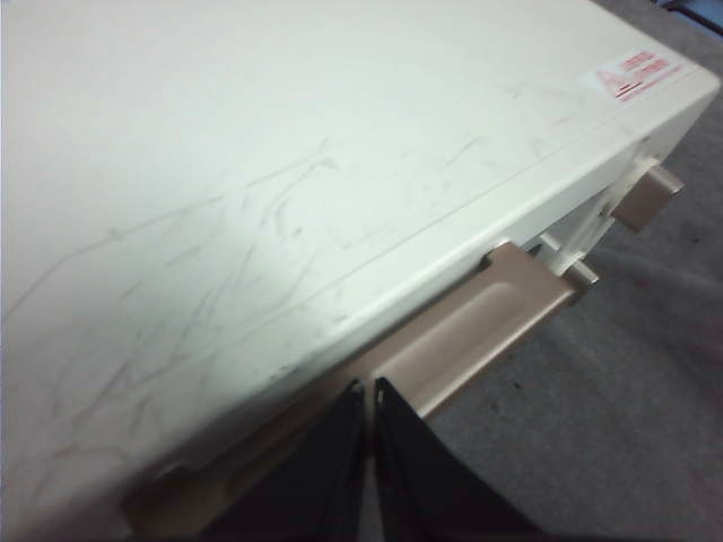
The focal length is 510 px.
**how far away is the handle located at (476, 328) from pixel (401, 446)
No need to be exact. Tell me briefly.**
Best guess: 7cm.

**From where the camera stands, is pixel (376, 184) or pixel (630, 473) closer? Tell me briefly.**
That's pixel (376, 184).

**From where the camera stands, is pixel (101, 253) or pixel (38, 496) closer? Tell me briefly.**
Pretty sure it's pixel (38, 496).

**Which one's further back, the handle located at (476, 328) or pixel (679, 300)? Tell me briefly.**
Pixel (679, 300) is further away.

